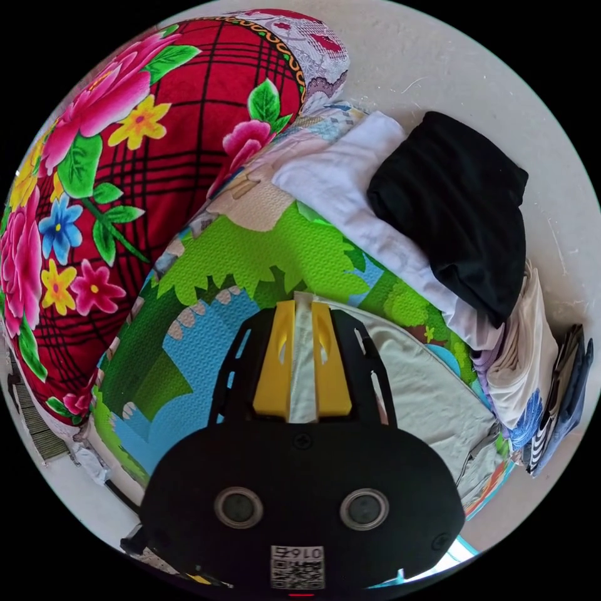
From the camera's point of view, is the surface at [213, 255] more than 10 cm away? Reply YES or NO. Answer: YES
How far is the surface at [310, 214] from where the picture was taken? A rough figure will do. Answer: The depth is 24 cm.
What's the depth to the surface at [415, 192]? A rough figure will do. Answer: The camera is 21 cm from the surface at [415, 192].
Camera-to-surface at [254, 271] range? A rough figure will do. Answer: It's roughly 24 cm from the lens.
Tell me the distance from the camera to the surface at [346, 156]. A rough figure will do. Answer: The depth is 25 cm.
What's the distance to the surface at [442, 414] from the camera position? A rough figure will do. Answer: The surface at [442, 414] sits about 23 cm away.
